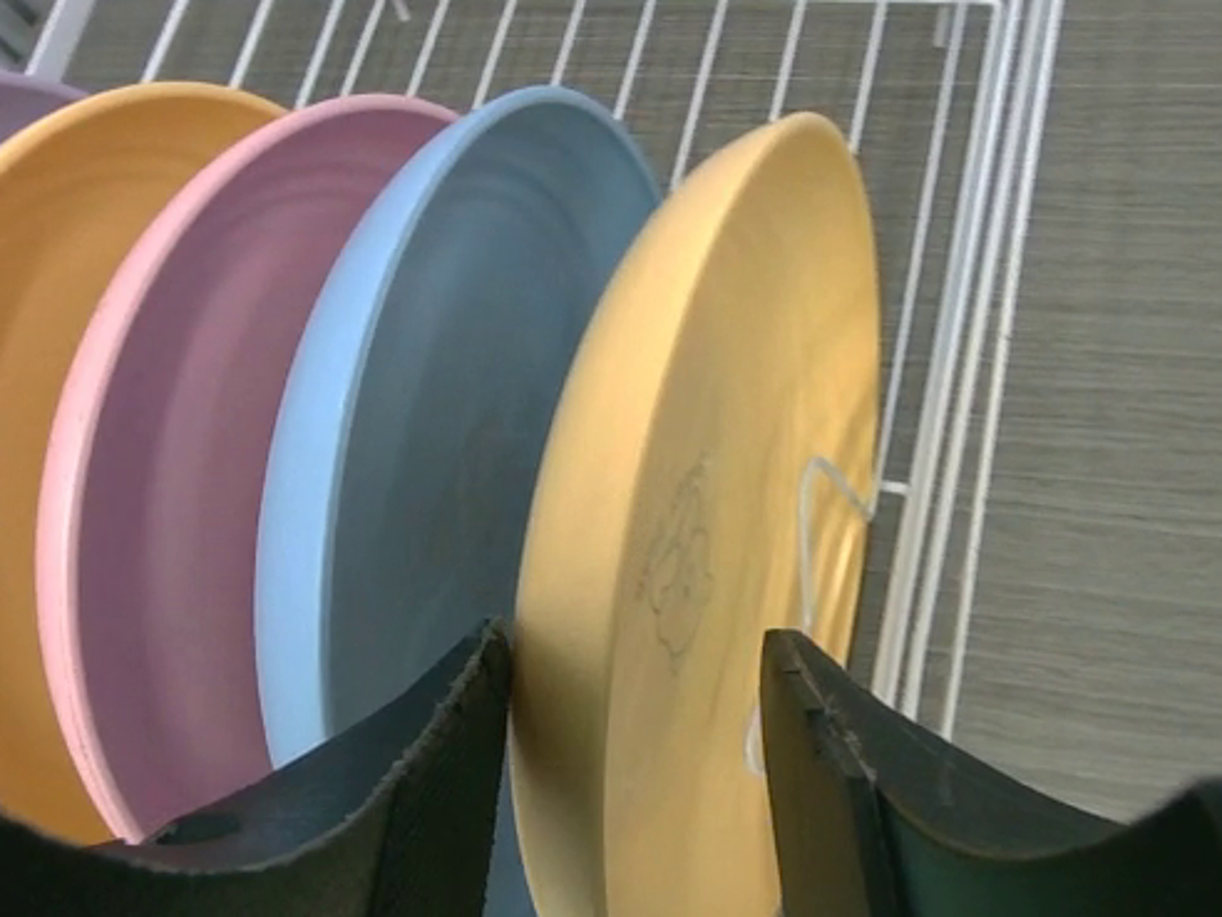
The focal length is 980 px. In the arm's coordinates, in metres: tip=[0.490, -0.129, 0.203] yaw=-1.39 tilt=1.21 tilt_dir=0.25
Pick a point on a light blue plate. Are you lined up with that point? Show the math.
Light blue plate: at (460, 291)
Spot straight below the gripper: (643, 651)
Gap right in the picture: about -0.041 m
Gap up in the picture: about 0.078 m
Picture right, in the arm's axes = (cos(yaw), sin(yaw)) = (cos(-1.39), sin(-1.39)) = (0.180, -0.984)
Picture up, in the arm's axes = (-sin(yaw), cos(yaw)) = (0.984, 0.180)
Move = gap right * picture right + gap up * picture up = -0.041 * (0.180, -0.984) + 0.078 * (0.984, 0.180) = (0.069, 0.054) m
New position = tip + move = (0.490, -0.129) + (0.069, 0.054) = (0.559, -0.075) m
Length of the move = sqrt(0.069^2 + 0.054^2) = 0.088 m
Lined up (within 0.02 m)? 0.088 >= 0.02, so no
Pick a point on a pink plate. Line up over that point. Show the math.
Pink plate: at (162, 426)
Spot straight below the gripper: (643, 651)
Gap right in the picture: about -0.089 m
Gap up in the picture: about 0.045 m
Picture right, in the arm's axes = (cos(yaw), sin(yaw)) = (cos(-1.39), sin(-1.39)) = (0.180, -0.984)
Picture up, in the arm's axes = (-sin(yaw), cos(yaw)) = (0.984, 0.180)
Move = gap right * picture right + gap up * picture up = -0.089 * (0.180, -0.984) + 0.045 * (0.984, 0.180) = (0.028, 0.096) m
New position = tip + move = (0.490, -0.129) + (0.028, 0.096) = (0.518, -0.033) m
Length of the move = sqrt(0.028^2 + 0.096^2) = 0.100 m
Lined up before the move (within 0.02 m)? 0.100 >= 0.02, so no
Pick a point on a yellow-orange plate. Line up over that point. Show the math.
Yellow-orange plate: at (726, 366)
Spot straight below the gripper: (643, 651)
Gap right in the picture: about 0.012 m
Gap up in the picture: about 0.058 m
Picture right, in the arm's axes = (cos(yaw), sin(yaw)) = (cos(-1.39), sin(-1.39)) = (0.180, -0.984)
Picture up, in the arm's axes = (-sin(yaw), cos(yaw)) = (0.984, 0.180)
Move = gap right * picture right + gap up * picture up = 0.012 * (0.180, -0.984) + 0.058 * (0.984, 0.180) = (0.059, -0.001) m
New position = tip + move = (0.490, -0.129) + (0.059, -0.001) = (0.549, -0.130) m
Length of the move = sqrt(0.059^2 + (-0.001)^2) = 0.059 m
Lined up before the move (within 0.02 m)? 0.059 >= 0.02, so no
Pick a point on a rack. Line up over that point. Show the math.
Rack: at (681, 55)
Spot straight below the gripper: (643, 651)
Gap right in the picture: about -0.016 m (as if seen from straight overhead; perspective puts the point's pixel right of the landing spot)
Gap up in the picture: about 0.274 m
Picture right, in the arm's axes = (cos(yaw), sin(yaw)) = (cos(-1.39), sin(-1.39)) = (0.180, -0.984)
Picture up, in the arm's axes = (-sin(yaw), cos(yaw)) = (0.984, 0.180)
Move = gap right * picture right + gap up * picture up = -0.016 * (0.180, -0.984) + 0.274 * (0.984, 0.180) = (0.267, 0.065) m
New position = tip + move = (0.490, -0.129) + (0.267, 0.065) = (0.757, -0.064) m
Length of the move = sqrt(0.267^2 + 0.065^2) = 0.275 m
Lined up before the move (within 0.02 m)? 0.275 >= 0.02, so no
